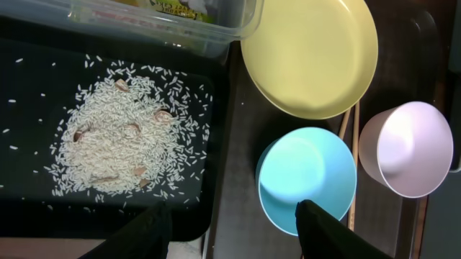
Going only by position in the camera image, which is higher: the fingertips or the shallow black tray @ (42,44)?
the shallow black tray @ (42,44)
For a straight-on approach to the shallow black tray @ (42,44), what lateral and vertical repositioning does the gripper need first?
left by 189 millimetres, then up by 48 millimetres
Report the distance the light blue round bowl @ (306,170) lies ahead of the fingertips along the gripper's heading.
about 178 millimetres
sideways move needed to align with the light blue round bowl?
right by 96 millimetres
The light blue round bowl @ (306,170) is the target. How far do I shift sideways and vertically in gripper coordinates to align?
right by 96 millimetres, then down by 108 millimetres
